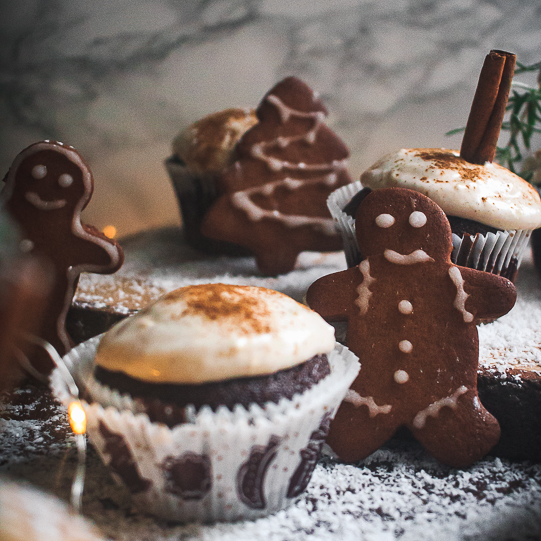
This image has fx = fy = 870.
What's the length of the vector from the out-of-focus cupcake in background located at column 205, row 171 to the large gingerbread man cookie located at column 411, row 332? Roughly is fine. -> about 131 millimetres
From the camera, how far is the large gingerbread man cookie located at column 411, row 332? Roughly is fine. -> about 245 millimetres
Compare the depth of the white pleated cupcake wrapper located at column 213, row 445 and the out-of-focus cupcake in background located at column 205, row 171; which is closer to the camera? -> the white pleated cupcake wrapper
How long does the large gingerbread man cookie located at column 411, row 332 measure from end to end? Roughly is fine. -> about 77 millimetres
